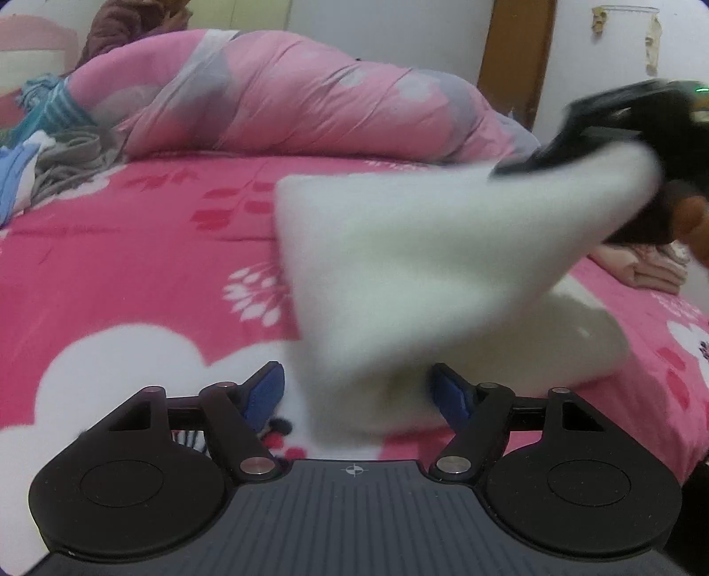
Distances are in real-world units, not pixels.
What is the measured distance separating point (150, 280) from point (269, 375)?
15.5cm

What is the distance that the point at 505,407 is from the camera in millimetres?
84

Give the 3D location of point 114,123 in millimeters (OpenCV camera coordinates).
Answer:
(-460, -320, 448)

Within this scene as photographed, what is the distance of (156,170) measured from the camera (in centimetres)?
45.2

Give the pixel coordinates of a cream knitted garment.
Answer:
[398, 266]

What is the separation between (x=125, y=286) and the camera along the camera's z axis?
199mm

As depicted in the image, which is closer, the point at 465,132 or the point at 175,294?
the point at 175,294

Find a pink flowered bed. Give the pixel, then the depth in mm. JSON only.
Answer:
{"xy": [132, 266], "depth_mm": 222}

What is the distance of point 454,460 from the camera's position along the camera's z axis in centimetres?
6.3

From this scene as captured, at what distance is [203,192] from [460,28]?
8.899ft

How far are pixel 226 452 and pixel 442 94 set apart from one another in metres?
0.838

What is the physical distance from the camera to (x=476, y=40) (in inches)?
78.84

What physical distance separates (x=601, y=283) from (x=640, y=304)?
0.072 metres

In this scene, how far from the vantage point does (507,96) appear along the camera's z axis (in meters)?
1.816

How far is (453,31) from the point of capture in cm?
195.3

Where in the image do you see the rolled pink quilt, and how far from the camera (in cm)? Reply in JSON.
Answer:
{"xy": [288, 97], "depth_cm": 52.7}

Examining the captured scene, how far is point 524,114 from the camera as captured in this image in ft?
5.524

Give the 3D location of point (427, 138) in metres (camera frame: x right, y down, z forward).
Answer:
(0.167, -0.358, 0.705)

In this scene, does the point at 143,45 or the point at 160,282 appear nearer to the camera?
the point at 160,282
